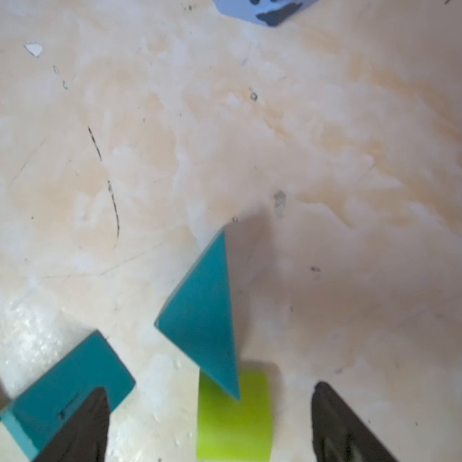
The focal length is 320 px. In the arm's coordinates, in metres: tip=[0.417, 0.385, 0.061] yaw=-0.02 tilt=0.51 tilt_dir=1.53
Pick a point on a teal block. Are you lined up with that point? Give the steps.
Teal block: pixel (36, 414)
Going straight down, the gripper lands at: (206, 385)
Offset right in the image ≈ -0.063 m
Offset up in the image ≈ -0.013 m
Image right, in the arm's axes = (cos(yaw), sin(yaw)) = (cos(-0.02), sin(-0.02)) = (1.000, -0.020)
Image up, in the arm's axes = (-sin(yaw), cos(yaw)) = (0.020, 1.000)
Move = offset right × image right + offset up × image up = -0.063 × (1.000, -0.020) + (-0.013) × (0.020, 1.000) = (-0.063, -0.012) m
New position = tip + move = (0.417, 0.385) + (-0.063, -0.012) = (0.354, 0.373) m
Distance to move = √((-0.063)² + (-0.012)²) = 0.064 m
Lined up (within 0.02 m)? 0.064 ≥ 0.02, so no
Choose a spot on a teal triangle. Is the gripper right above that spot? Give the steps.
Teal triangle: pixel (194, 321)
Going straight down, the gripper lands at: (206, 385)
Offset right in the image ≈ -0.004 m
Offset up in the image ≈ 0.021 m
Image right, in the arm's axes = (cos(yaw), sin(yaw)) = (cos(-0.02), sin(-0.02)) = (1.000, -0.020)
Image up, in the arm's axes = (-sin(yaw), cos(yaw)) = (0.020, 1.000)
Move = offset right × image right + offset up × image up = -0.004 × (1.000, -0.020) + 0.021 × (0.020, 1.000) = (-0.004, 0.021) m
New position = tip + move = (0.417, 0.385) + (-0.004, 0.021) = (0.413, 0.406) m
Distance to move = √((-0.004)² + 0.021²) = 0.021 m
Lined up (within 0.02 m)? 0.021 ≥ 0.02, so no
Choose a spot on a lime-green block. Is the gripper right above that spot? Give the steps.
Lime-green block: pixel (232, 424)
Going straight down, the gripper lands at: (206, 385)
Offset right in the image ≈ 0.011 m
Offset up in the image ≈ -0.019 m
Image right, in the arm's axes = (cos(yaw), sin(yaw)) = (cos(-0.02), sin(-0.02)) = (1.000, -0.020)
Image up, in the arm's axes = (-sin(yaw), cos(yaw)) = (0.020, 1.000)
Move = offset right × image right + offset up × image up = 0.011 × (1.000, -0.020) + (-0.019) × (0.020, 1.000) = (0.011, -0.019) m
New position = tip + move = (0.417, 0.385) + (0.011, -0.019) = (0.428, 0.366) m
Distance to move = √(0.011² + (-0.019)²) = 0.022 m
Lined up (within 0.02 m)? 0.022 ≥ 0.02, so no
